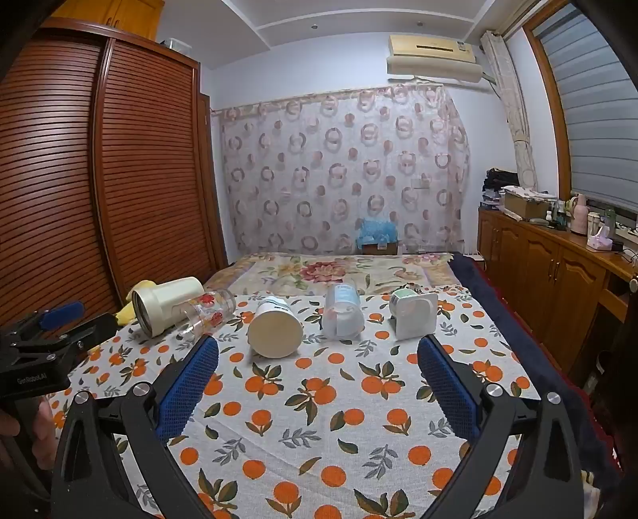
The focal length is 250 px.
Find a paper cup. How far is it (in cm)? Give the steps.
Pixel: (275, 334)
Endpoints: (252, 319), (301, 340)
Size in the image = sqrt((301 - 252)^2 + (340 - 319)^2) = 53 px
Actual size ≈ 7.0 cm
Depth = focal length * actual size / size in the image = 250 * 7.0 / 53 = 33.0 cm
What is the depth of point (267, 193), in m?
2.243
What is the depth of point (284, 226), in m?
2.329
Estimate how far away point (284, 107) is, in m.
1.929
